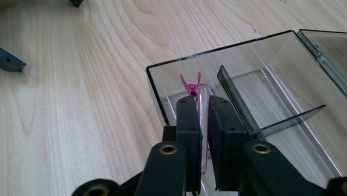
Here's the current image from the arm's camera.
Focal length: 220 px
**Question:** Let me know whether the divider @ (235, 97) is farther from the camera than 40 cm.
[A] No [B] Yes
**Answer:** A

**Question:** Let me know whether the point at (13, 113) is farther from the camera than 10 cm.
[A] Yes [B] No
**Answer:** A

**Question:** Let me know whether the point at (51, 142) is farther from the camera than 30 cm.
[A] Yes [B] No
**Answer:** B

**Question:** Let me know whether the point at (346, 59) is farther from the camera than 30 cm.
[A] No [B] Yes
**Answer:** A

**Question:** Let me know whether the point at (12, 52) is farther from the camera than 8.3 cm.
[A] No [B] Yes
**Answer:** B

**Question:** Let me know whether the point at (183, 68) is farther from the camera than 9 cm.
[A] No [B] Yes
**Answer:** B

